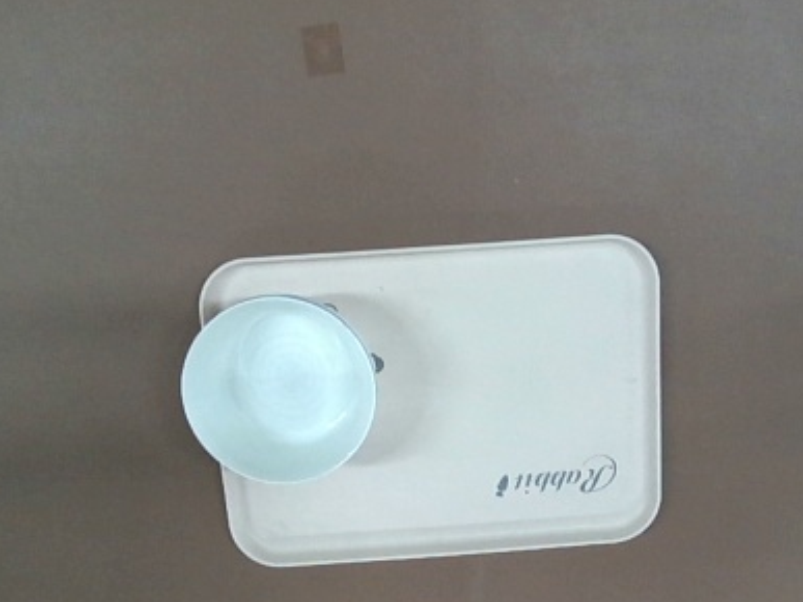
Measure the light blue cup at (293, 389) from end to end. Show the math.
True size ≈ 11.8 cm
Edge pixels: (181, 389), (374, 389)
Size in pixels = 374 - 181 = 193 px
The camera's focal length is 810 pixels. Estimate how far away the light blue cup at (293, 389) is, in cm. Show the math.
Distance from the camera = focal length · true size / size in pixels = 810 · 11.8 / 193 = 49.5 cm
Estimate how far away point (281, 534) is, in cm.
57.5
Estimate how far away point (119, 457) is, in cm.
56.0
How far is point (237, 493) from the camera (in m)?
0.565
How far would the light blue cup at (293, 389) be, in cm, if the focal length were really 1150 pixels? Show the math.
Distance from the camera = focal length · true size / size in pixels = 1150 · 11.8 / 193 = 70.3 cm
